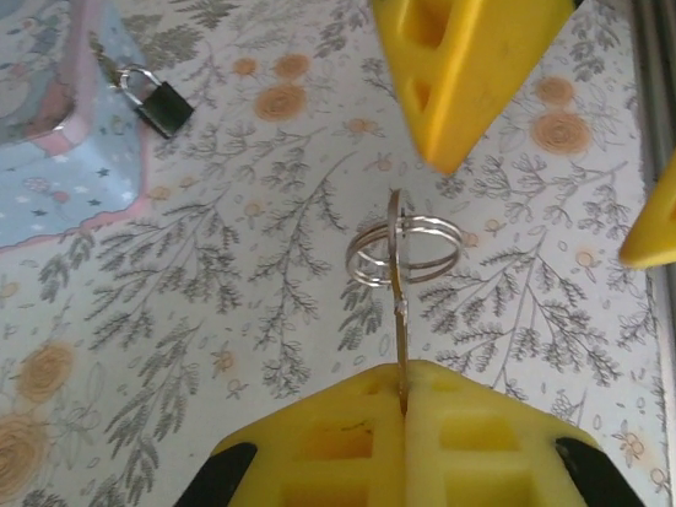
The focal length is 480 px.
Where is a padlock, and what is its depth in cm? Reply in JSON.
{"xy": [165, 108], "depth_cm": 33.4}
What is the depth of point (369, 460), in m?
0.060
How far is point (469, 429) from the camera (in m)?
0.072
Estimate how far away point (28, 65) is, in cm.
27.3
